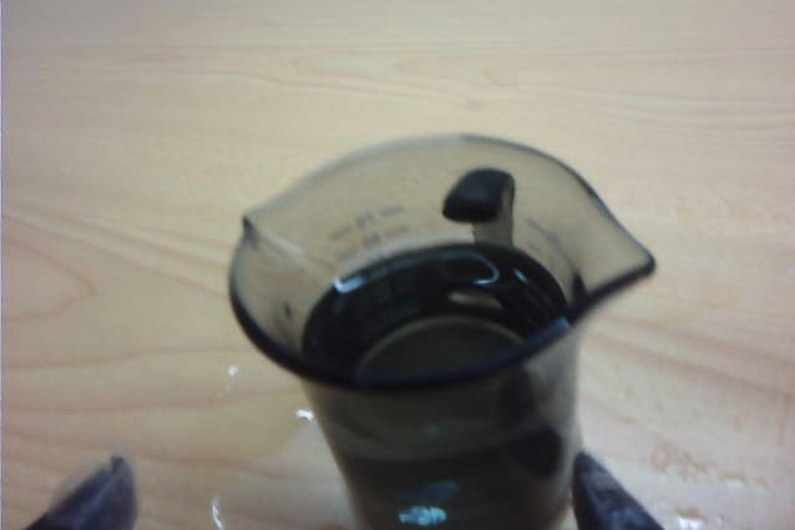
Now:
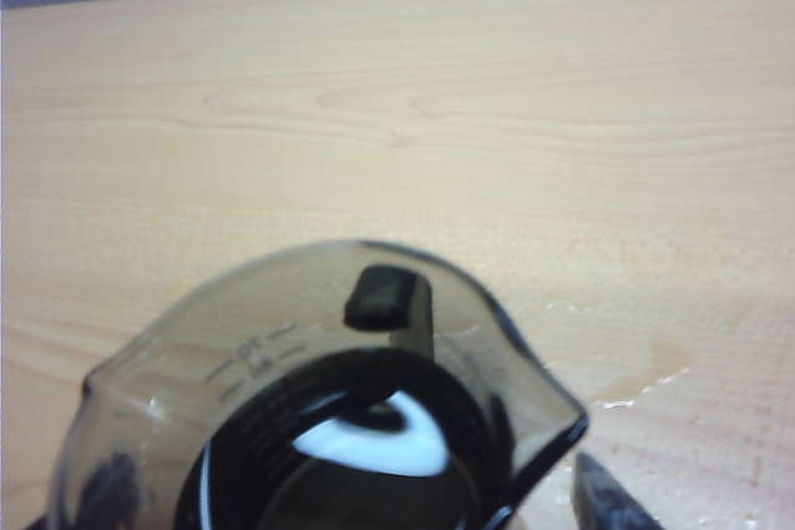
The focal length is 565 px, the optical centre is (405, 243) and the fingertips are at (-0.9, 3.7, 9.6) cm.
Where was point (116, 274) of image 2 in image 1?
[216, 198]
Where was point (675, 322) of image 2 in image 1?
[725, 265]
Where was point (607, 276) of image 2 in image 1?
[663, 225]
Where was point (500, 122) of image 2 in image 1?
[569, 93]
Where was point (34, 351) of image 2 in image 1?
[145, 252]
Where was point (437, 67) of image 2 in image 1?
[511, 43]
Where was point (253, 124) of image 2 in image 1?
[338, 84]
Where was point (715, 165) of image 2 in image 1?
[774, 138]
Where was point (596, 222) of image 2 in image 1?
[657, 180]
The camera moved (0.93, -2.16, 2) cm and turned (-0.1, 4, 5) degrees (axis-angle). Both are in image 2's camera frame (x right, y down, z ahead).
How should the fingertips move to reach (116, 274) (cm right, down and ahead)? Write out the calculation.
Same point in image 1: (216, 198)
Lens distortion: small
Corrected for the turn = (216, 198) rotated by (0.1, -4, -5) degrees = (168, 215)
Parallax in y = 215 - 274 = -59 px
Pixels from centre = 215 - 243 = -28 px
Depth = (focal length * move down - pixels from centre * move ahead) / parallax = (565 * (-2.16) - (-28) * 2) / (-59) = (-1220.4 - (-56)) / (-59) = -1164.4 / (-59) = 19.7 cm
Right of the camera = (x - centre x) * depth / focal length = (116 - 405) * 19.7 / 565 = -10.1 cm
Down from the camera = (y - centre y) * depth / focal length = (274 - 243) * 19.7 / 565 = 1.1 cm
Offset = (right, down, depth) - fingertips = (-10.1, 1.1, 19.7) - (-0.9, 3.7, 9.6) = (-9.2, -2.6, 10.1) cm
Would closing now pinch that exact spot? no
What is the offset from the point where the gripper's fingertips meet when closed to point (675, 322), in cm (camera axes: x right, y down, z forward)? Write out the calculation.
Same point in image 1: (725, 265)
Lens distortion: small
Corrected for the turn = (725, 265) rotated by (0.1, -4, -5) degrees = (675, 238)
Parallax in y = 238 - 322 = -84 px
Pixels from centre = 238 - 243 = -5 px
Depth = (focal length * move down - pixels from centre * move ahead) / parallax = (565 * (-2.16) - (-5) * 2) / (-84) = (-1220.4 - (-10)) / (-84) = -1210.4 / (-84) = 14.4 cm
Right of the camera = (x - centre x) * depth / focal length = (675 - 405) * 14.4 / 565 = 6.9 cm
Down from the camera = (y - centre y) * depth / focal length = (322 - 243) * 14.4 / 565 = 2.0 cm
Offset = (right, down, depth) - fingertips = (6.9, 2.0, 14.4) - (-0.9, 3.7, 9.6) = (7.8, -1.7, 4.8) cm
Would closing now pinch that exact spot? no
